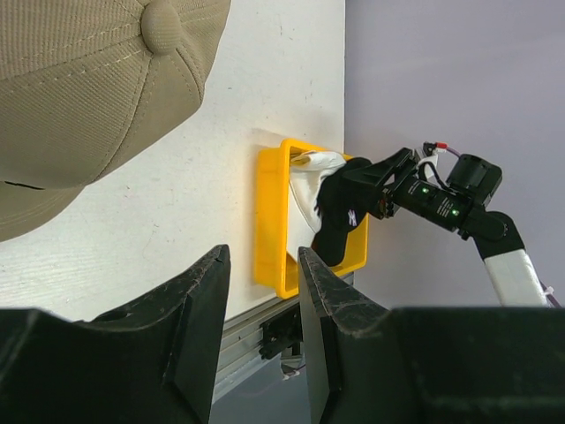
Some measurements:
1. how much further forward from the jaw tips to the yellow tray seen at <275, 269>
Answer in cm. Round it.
19
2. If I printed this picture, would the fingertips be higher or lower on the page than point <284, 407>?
Higher.
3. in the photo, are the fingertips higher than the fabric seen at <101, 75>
No.
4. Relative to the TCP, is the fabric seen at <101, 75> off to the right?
No.
